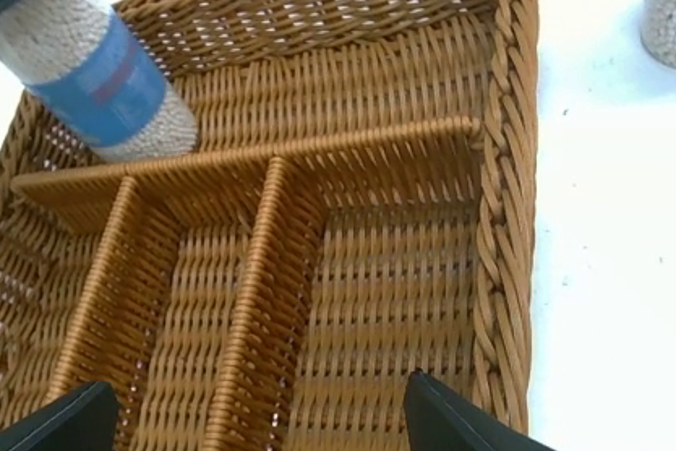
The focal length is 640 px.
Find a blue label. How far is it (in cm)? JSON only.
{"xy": [106, 99], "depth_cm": 32.4}
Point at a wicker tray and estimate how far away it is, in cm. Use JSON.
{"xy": [256, 286], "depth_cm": 25.3}
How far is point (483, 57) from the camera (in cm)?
30.9
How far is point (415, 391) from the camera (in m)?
0.14
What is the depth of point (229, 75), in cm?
38.9
